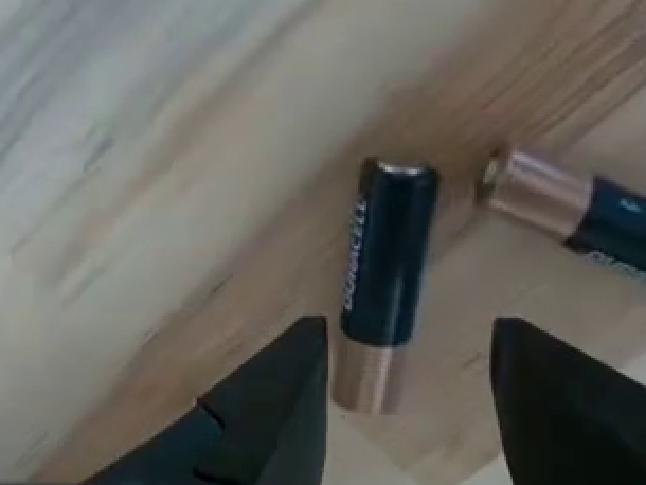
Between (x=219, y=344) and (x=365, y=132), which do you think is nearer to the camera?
(x=365, y=132)

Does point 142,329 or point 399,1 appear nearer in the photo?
point 399,1

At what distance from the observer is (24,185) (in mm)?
135

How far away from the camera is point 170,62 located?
0.122 meters

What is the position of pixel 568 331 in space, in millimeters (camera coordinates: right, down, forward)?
(50, 18, 137)

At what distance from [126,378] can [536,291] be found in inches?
3.51

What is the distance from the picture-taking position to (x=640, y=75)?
115 mm

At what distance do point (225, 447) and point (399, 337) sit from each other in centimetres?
6.8

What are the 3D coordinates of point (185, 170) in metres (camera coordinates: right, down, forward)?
(-0.026, -0.014, 0.131)

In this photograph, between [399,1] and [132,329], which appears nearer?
[399,1]

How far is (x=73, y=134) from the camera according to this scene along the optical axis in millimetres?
130

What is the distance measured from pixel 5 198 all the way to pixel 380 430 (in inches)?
3.60

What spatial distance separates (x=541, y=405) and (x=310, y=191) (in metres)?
0.063

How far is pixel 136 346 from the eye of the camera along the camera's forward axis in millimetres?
148

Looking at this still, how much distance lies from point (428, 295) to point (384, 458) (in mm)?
43

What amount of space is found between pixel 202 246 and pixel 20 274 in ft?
0.130

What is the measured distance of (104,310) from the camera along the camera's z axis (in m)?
0.145

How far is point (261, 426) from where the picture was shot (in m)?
0.069

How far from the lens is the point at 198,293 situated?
0.141 meters

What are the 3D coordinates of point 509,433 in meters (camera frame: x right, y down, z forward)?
(0.026, 0.026, 0.094)

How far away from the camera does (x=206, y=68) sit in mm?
122
